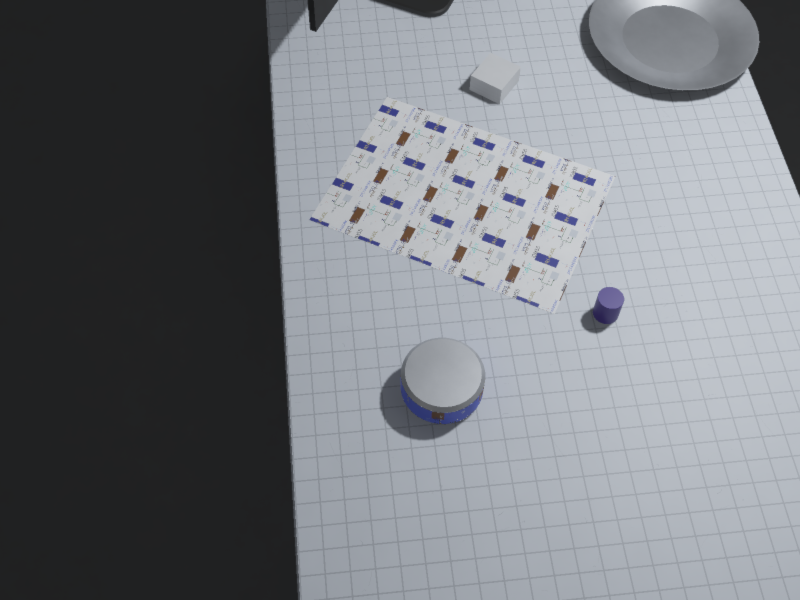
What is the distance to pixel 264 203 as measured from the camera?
222.7 cm

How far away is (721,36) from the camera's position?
1319mm

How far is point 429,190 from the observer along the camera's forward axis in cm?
118.5

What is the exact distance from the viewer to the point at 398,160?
1209 mm

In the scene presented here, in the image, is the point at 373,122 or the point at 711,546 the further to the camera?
the point at 373,122

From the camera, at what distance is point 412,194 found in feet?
3.877

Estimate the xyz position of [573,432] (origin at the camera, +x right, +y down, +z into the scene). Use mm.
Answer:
(174, 133, 1023)

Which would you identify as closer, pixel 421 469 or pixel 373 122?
pixel 421 469

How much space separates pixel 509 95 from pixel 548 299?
0.302m

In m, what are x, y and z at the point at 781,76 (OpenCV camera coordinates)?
(0.918, -0.538, 2.451)

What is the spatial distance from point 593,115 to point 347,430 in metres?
0.515

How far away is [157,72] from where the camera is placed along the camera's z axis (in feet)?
7.983

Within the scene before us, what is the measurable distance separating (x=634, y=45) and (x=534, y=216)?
31.1 centimetres

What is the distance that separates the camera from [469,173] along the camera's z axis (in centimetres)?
119.9

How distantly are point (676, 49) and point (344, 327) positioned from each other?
587 millimetres

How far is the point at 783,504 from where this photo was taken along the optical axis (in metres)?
0.985

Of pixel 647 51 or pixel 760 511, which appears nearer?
pixel 760 511

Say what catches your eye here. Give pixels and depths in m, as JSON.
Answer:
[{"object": "cylinder", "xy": [608, 305], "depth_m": 1.067}, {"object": "block", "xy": [495, 78], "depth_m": 1.248}]
